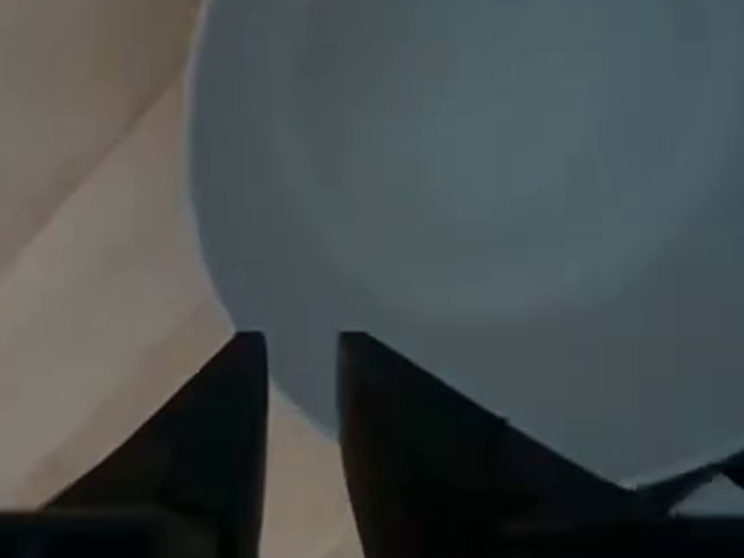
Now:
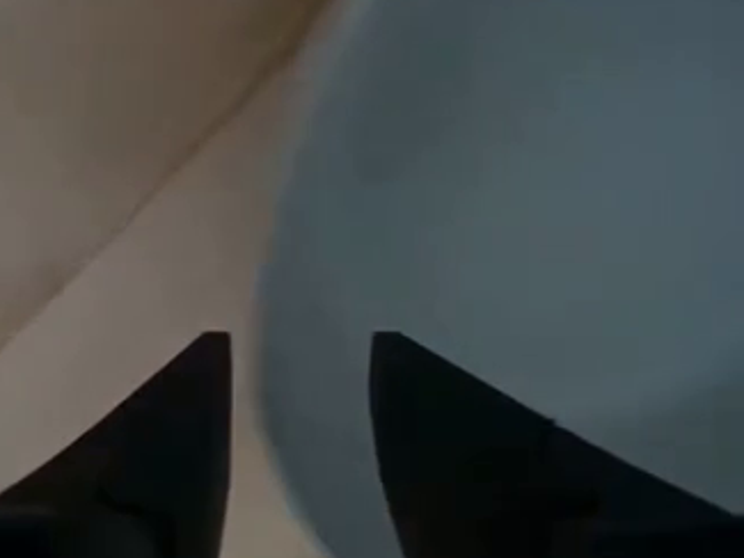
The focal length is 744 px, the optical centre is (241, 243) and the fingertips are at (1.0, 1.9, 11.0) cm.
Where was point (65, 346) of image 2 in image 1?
[82, 236]
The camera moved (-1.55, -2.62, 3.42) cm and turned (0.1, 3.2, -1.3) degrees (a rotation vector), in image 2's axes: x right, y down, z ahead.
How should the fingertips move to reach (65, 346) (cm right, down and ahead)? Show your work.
Match in image 1: (82, 236)
Lens distortion: small
With the camera's turn undone = (82, 236) rotated by (-0.1, -3.2, 1.3) degrees = (38, 233)
Shift in y = 233 - 346 = -113 px
Pixels from centre = 233 - 243 = -10 px
Depth = (focal length * move down - pixels from centre * move ahead) / shift = (744 * (-2.62) - (-10) * 3.42) / (-113) = (-1949.28 - (-34.2)) / (-113) = -1915.08 / (-113) = 16.9 cm
Right of the camera = (x - centre x) * depth / focal length = (65 - 241) * 16.9 / 744 = -4.0 cm
Down from the camera = (y - centre y) * depth / focal length = (346 - 243) * 16.9 / 744 = 2.3 cm
Offset = (right, down, depth) - fingertips = (-4.0, 2.3, 16.9) - (1.0, 1.9, 11.0) = (-5.0, 0.4, 5.9) cm
Between the fingers? no
